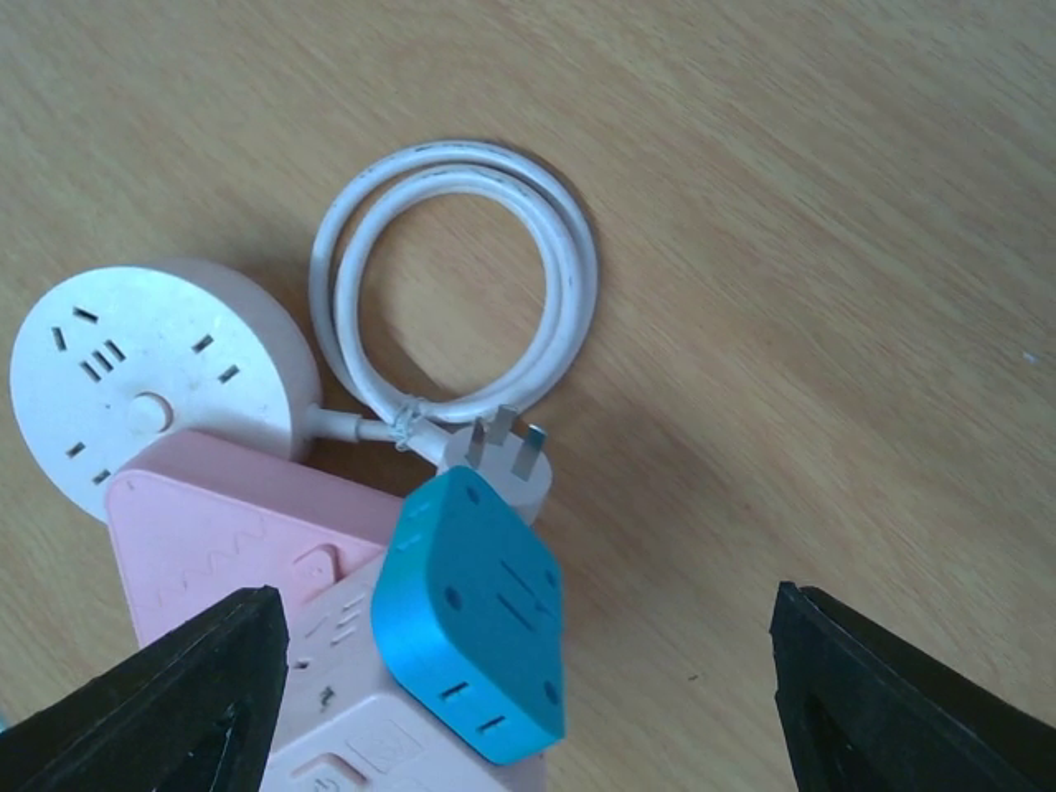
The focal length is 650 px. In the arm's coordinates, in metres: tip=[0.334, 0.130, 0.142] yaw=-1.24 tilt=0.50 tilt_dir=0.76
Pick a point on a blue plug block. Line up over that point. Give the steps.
Blue plug block: at (467, 593)
Spot straight below the gripper: (613, 491)
Gap right in the picture ≈ -0.024 m
Gap up in the picture ≈ -0.012 m
Picture right, in the arm's axes = (cos(yaw), sin(yaw)) = (cos(-1.24), sin(-1.24)) = (0.325, -0.946)
Picture up, in the arm's axes = (-sin(yaw), cos(yaw)) = (0.946, 0.325)
Move = gap right × picture right + gap up × picture up = -0.024 × (0.325, -0.946) + (-0.012) × (0.946, 0.325) = (-0.019, 0.019) m
Goal = tip + move = (0.334, 0.130) + (-0.019, 0.019) = (0.315, 0.149) m
Distance to move = √((-0.019)² + 0.019²) = 0.027 m
Lined up to begin with (within 0.02 m)? 0.027 ≥ 0.02, so no
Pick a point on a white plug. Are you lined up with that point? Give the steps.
White plug: at (512, 461)
Spot straight below the gripper: (613, 491)
Gap right in the picture ≈ -0.029 m
Gap up in the picture ≈ 0.012 m
Picture right, in the arm's axes = (cos(yaw), sin(yaw)) = (cos(-1.24), sin(-1.24)) = (0.325, -0.946)
Picture up, in the arm's axes = (-sin(yaw), cos(yaw)) = (0.946, 0.325)
Move = gap right × picture right + gap up × picture up = -0.029 × (0.325, -0.946) + 0.012 × (0.946, 0.325) = (0.002, 0.031) m
Goal = tip + move = (0.334, 0.130) + (0.002, 0.031) = (0.336, 0.161) m
Distance to move = √(0.002² + 0.031²) = 0.031 m
Lined up (within 0.02 m)? 0.031 ≥ 0.02, so no
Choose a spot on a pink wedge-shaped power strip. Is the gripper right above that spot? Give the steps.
Pink wedge-shaped power strip: at (210, 518)
Spot straight below the gripper: (613, 491)
Gap right in the picture ≈ -0.117 m
Gap up in the picture ≈ -0.004 m
Picture right, in the arm's axes = (cos(yaw), sin(yaw)) = (cos(-1.24), sin(-1.24)) = (0.325, -0.946)
Picture up, in the arm's axes = (-sin(yaw), cos(yaw)) = (0.946, 0.325)
Move = gap right × picture right + gap up × picture up = -0.117 × (0.325, -0.946) + (-0.004) × (0.946, 0.325) = (-0.042, 0.109) m
Goal = tip + move = (0.334, 0.130) + (-0.042, 0.109) = (0.292, 0.239) m
Distance to move = √((-0.042)² + 0.109²) = 0.117 m
Lined up (within 0.02 m)? 0.117 ≥ 0.02, so no
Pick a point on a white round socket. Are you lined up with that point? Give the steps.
White round socket: at (137, 353)
Spot straight below the gripper: (613, 491)
Gap right in the picture ≈ -0.153 m
Gap up in the picture ≈ 0.046 m
Picture right, in the arm's axes = (cos(yaw), sin(yaw)) = (cos(-1.24), sin(-1.24)) = (0.325, -0.946)
Picture up, in the arm's axes = (-sin(yaw), cos(yaw)) = (0.946, 0.325)
Move = gap right × picture right + gap up × picture up = -0.153 × (0.325, -0.946) + 0.046 × (0.946, 0.325) = (-0.006, 0.160) m
Goal = tip + move = (0.334, 0.130) + (-0.006, 0.160) = (0.328, 0.290) m
Distance to move = √((-0.006)² + 0.160²) = 0.160 m
Lined up (within 0.02 m)? 0.160 ≥ 0.02, so no
